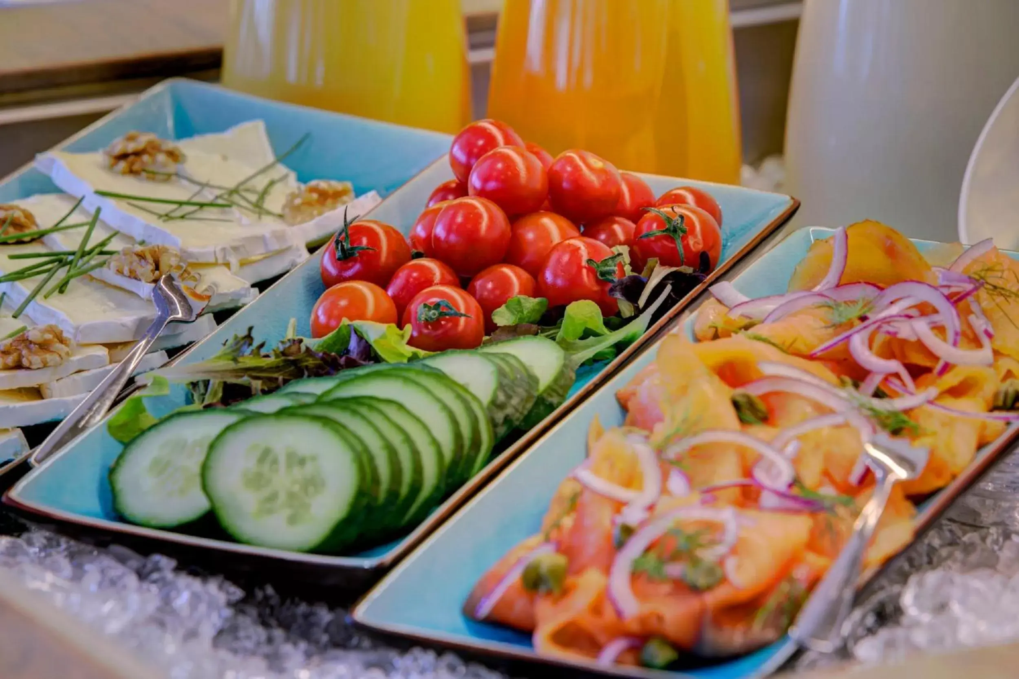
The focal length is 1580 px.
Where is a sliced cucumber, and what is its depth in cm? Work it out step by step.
Pixel: (287, 482)
Opposite edges: (206, 461), (369, 504)
Apparent span = √((369 − 206)² + (504 − 461)²) = 169 px
True span ≈ 4.9 cm
Distance from the camera = focal length × true span / apparent span = 1580 × 4.9 / 169 = 45.8 cm
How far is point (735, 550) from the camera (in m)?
0.418
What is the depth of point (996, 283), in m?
0.550
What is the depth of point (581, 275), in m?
0.609
